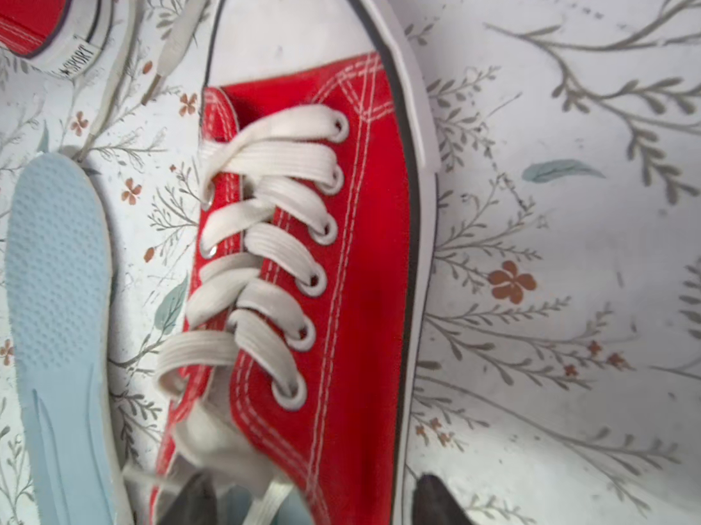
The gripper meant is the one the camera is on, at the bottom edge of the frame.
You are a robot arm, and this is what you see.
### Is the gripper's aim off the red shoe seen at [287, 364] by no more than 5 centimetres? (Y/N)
Y

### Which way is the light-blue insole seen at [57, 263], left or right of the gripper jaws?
left

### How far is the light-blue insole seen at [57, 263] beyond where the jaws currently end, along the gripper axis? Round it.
15 centimetres

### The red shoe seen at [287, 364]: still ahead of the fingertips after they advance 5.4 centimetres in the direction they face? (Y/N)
N

